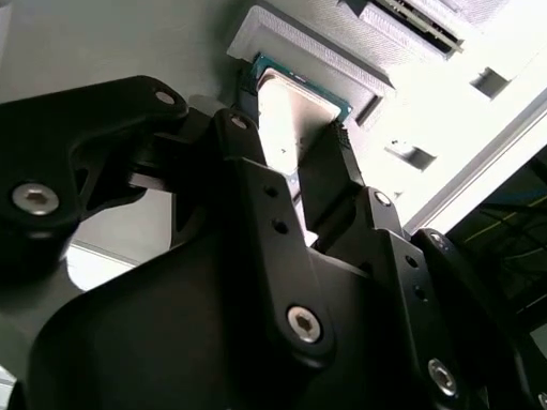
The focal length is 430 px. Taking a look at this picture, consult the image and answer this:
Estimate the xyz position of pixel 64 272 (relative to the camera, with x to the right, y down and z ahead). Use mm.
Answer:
(-36, 12, 71)

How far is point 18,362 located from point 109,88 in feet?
0.218

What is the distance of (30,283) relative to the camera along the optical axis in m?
0.067

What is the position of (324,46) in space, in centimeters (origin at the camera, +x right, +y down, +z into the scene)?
(1.7, -5.2, 14.0)

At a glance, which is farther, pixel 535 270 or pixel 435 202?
pixel 535 270

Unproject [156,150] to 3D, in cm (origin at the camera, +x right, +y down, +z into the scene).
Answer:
(-3.0, -1.4, 10.8)

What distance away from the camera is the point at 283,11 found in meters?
0.140

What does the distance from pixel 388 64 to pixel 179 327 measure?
0.126 meters

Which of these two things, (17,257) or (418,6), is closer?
(17,257)

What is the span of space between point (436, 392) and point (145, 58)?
0.132 m

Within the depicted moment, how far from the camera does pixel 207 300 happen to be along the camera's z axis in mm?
74

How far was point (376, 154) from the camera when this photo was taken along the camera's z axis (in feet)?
0.608

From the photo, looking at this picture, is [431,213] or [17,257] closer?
[17,257]

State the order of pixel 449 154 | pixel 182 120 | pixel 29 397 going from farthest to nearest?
pixel 449 154 > pixel 182 120 > pixel 29 397

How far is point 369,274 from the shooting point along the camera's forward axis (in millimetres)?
104

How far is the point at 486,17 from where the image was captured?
145 millimetres

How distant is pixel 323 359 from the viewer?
6.7 cm

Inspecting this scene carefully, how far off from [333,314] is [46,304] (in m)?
0.052

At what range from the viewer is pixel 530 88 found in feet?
0.554

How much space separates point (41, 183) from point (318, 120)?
0.103 metres

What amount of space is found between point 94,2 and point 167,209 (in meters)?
0.087

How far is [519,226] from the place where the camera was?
52.40 inches

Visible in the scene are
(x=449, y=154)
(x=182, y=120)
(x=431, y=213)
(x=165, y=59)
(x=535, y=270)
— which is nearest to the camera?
(x=182, y=120)
